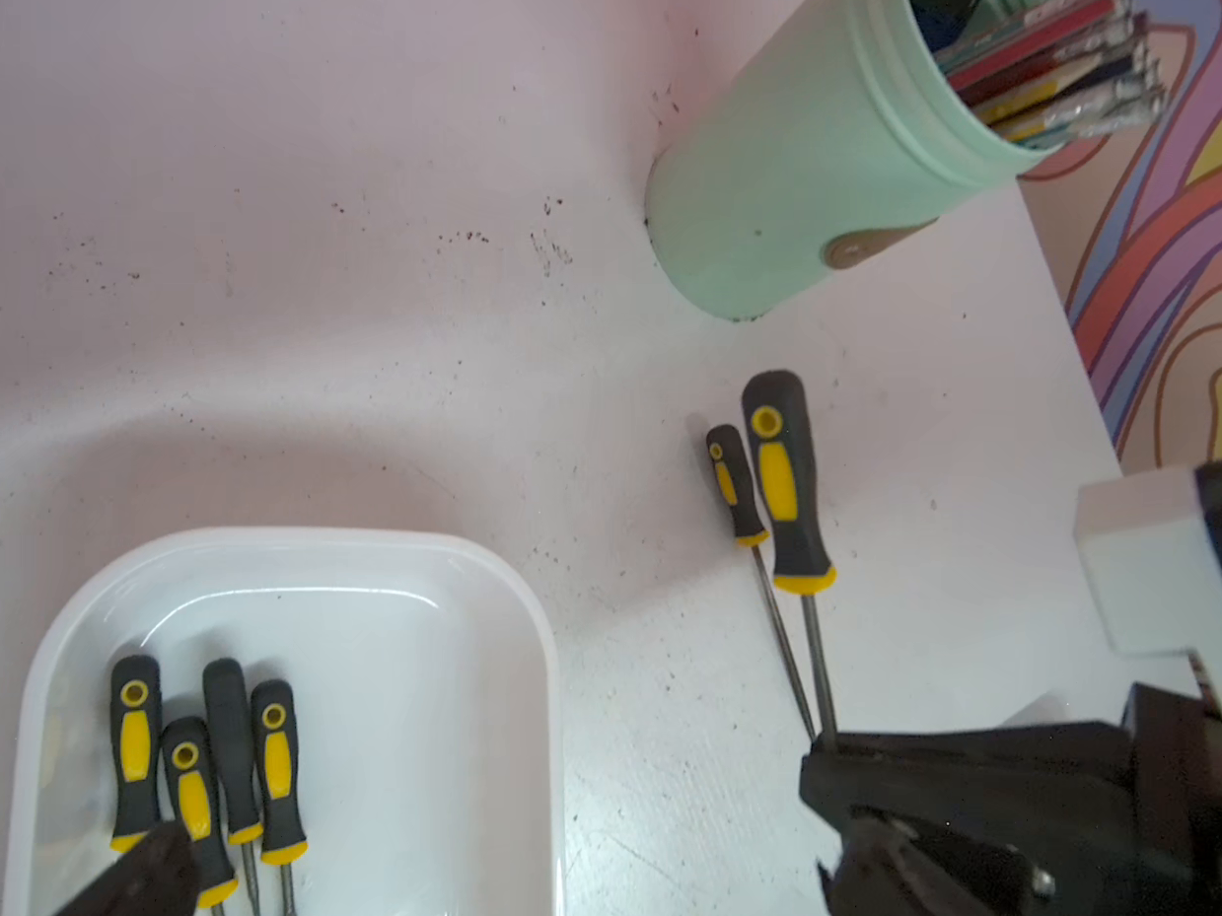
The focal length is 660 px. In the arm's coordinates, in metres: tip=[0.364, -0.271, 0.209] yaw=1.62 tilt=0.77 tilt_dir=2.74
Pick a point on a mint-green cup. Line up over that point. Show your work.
Mint-green cup: pixel (835, 148)
Where the gripper would land: (333, 714)
Offset right in the picture ≈ 0.170 m
Offset up in the picture ≈ 0.208 m
Picture right, in the arm's axes = (cos(yaw), sin(yaw)) = (cos(1.62), sin(1.62)) = (-0.049, 0.999)
Picture up, in the arm's axes = (-sin(yaw), cos(yaw)) = (-0.999, -0.049)
Move = offset right × picture right + offset up × picture up = 0.170 × (-0.049, 0.999) + 0.208 × (-0.999, -0.049) = (-0.216, 0.160) m
Target = tip + move = (0.364, -0.271) + (-0.216, 0.160) = (0.148, -0.111) m
Distance to move = √((-0.216)² + 0.160²) = 0.269 m
Lined up already (within 0.02 m)? 0.269 ≥ 0.02, so no
